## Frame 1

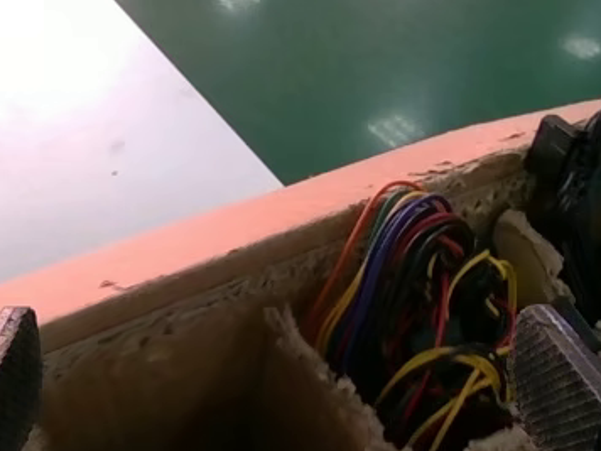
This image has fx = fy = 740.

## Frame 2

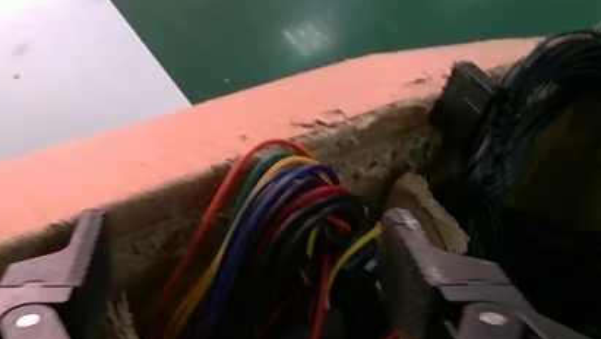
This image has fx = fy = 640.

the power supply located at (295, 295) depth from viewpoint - 6.9 inches
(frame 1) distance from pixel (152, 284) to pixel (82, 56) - 23.6 inches
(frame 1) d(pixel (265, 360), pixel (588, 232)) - 4.8 inches
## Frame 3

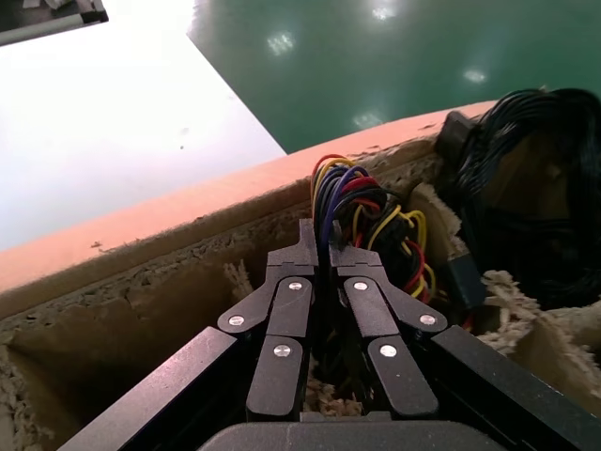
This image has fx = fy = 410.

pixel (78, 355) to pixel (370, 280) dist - 5.0 inches
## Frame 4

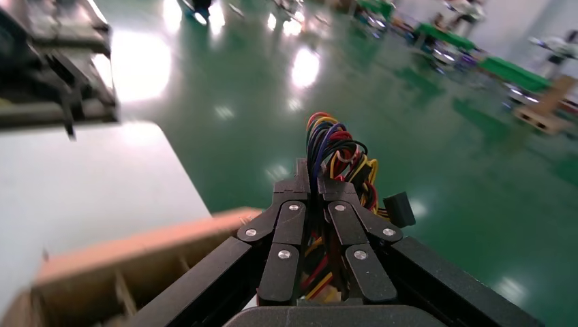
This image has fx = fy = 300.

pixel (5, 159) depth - 32.4 inches
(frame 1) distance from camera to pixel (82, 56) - 30.3 inches
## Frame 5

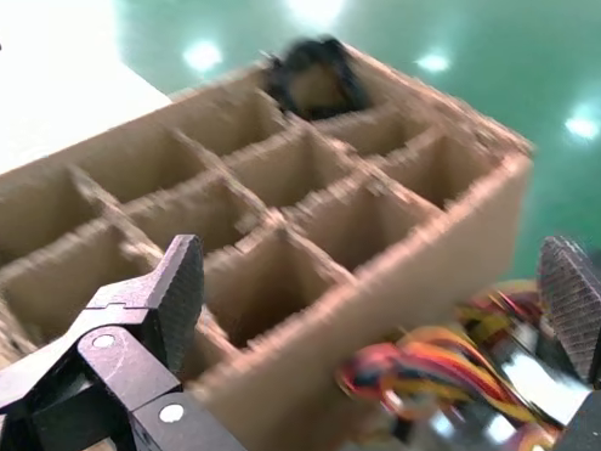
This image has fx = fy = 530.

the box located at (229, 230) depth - 18.3 inches
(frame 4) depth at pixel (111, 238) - 28.8 inches
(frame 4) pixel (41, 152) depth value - 34.5 inches
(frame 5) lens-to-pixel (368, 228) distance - 18.1 inches
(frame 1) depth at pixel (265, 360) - 10.3 inches
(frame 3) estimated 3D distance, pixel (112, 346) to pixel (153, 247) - 2.0 inches
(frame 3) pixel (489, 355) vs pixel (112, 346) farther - pixel (112, 346)
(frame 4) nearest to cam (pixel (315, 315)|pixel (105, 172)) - pixel (315, 315)
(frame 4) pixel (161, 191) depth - 34.8 inches
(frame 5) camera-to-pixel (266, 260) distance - 16.0 inches
